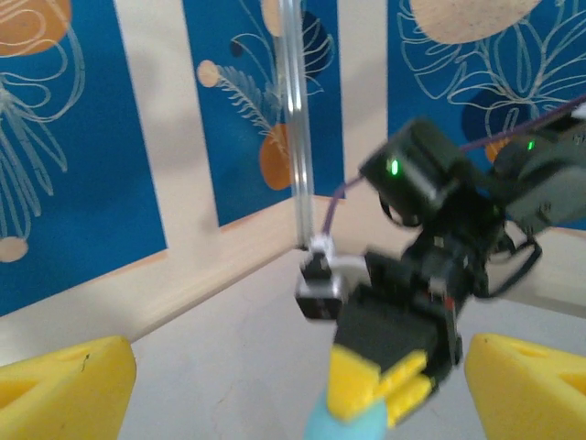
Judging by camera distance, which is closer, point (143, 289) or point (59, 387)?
point (59, 387)

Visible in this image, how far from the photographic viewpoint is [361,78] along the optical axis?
777 mm

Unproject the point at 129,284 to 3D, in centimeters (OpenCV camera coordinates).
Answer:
(-29.2, 11.6, 63.8)

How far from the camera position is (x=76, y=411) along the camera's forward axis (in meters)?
0.067

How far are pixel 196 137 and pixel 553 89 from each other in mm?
624

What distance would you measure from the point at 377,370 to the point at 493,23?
64.3cm

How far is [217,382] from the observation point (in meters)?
0.519

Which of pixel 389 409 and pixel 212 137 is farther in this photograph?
pixel 212 137

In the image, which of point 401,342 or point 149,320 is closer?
point 401,342

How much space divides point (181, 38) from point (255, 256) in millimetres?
487

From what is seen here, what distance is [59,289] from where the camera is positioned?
0.552 metres

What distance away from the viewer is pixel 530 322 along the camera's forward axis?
0.582 metres

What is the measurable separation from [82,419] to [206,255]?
0.706 m

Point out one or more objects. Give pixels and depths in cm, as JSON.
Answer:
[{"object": "case", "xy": [344, 423], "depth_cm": 21.0}]

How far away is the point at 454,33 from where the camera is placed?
25.19 inches

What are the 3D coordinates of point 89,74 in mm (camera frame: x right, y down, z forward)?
(-310, -219, 541)

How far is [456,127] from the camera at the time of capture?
68.5 centimetres

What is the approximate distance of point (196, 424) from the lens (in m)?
0.452
